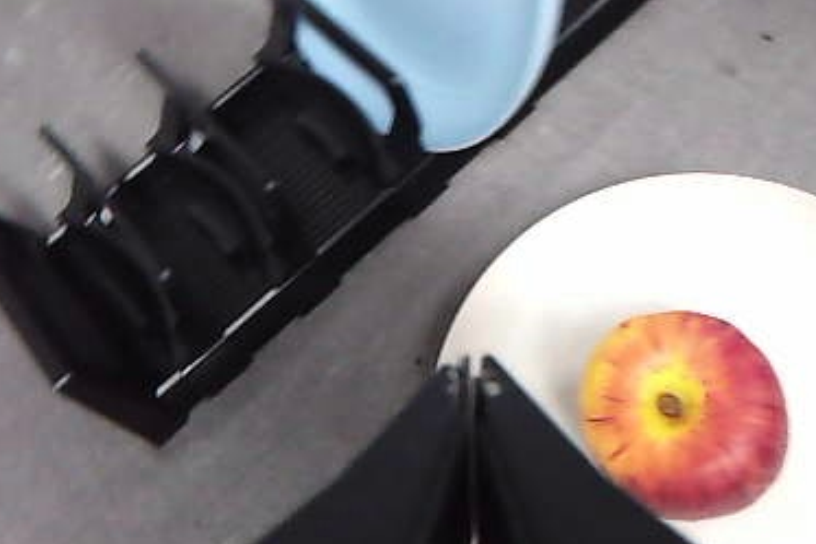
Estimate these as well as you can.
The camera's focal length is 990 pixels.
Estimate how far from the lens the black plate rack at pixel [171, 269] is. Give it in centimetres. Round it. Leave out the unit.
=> 45
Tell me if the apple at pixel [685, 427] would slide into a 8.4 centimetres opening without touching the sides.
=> Yes.
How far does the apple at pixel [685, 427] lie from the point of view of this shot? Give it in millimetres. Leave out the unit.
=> 319
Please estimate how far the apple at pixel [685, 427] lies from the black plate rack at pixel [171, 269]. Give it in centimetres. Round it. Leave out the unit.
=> 25
